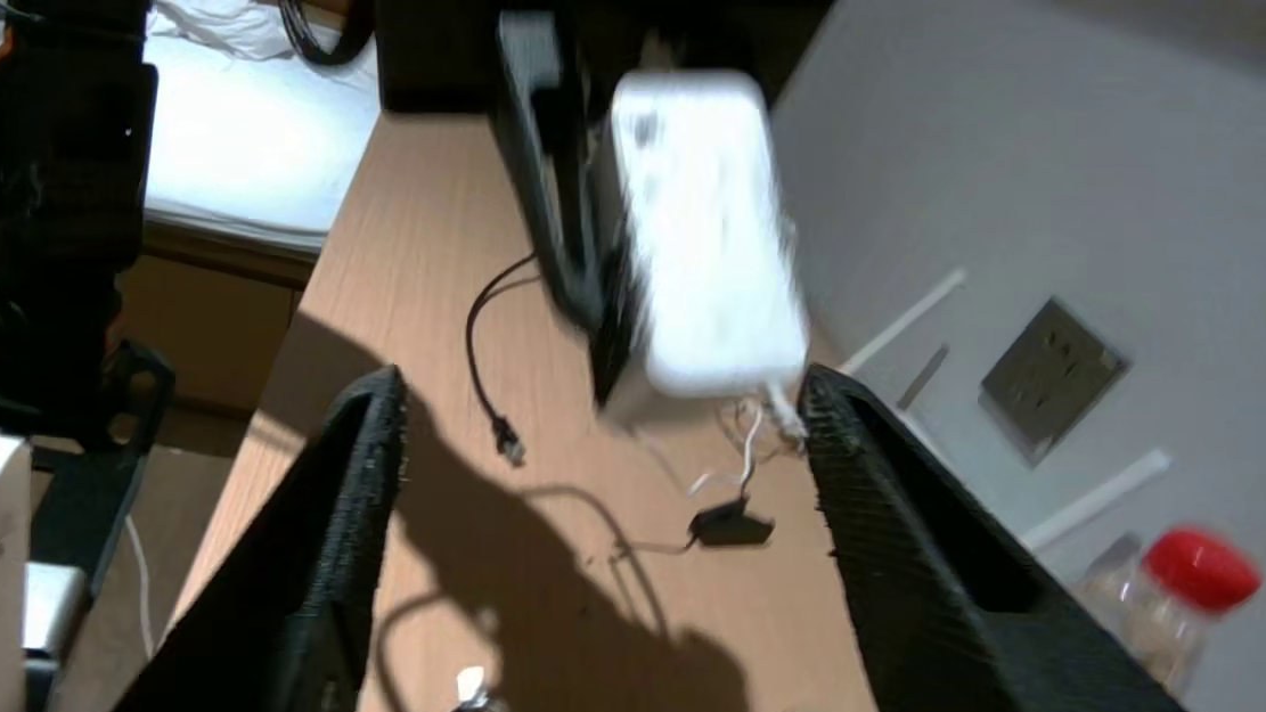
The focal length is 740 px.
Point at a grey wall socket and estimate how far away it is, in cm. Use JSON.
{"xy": [1054, 377], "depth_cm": 60.3}
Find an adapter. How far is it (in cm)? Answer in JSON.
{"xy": [712, 240], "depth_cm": 12.5}
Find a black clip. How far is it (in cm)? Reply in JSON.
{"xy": [732, 525], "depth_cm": 55.5}
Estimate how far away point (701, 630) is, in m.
0.471
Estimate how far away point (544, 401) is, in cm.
62.8
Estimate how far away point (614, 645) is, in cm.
44.0
